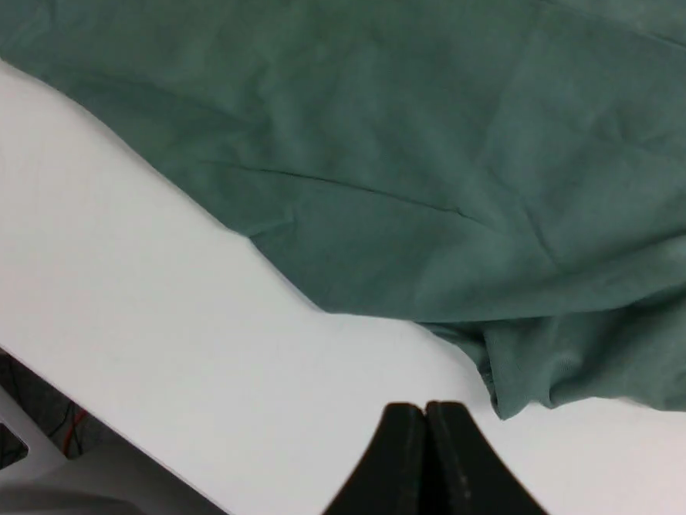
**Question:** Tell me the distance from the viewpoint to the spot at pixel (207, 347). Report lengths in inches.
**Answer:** About 13.6in from the camera.

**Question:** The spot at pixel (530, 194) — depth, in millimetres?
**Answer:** Roughly 295mm from the viewpoint.

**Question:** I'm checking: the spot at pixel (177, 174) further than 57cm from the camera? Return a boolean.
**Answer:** False

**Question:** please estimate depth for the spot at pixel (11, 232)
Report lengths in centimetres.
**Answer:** 39.5cm from the camera.

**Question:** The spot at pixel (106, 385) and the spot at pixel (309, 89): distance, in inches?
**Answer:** Around 7.0in, point to point.

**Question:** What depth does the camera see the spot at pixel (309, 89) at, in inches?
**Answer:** Somewhere near 13.2in.

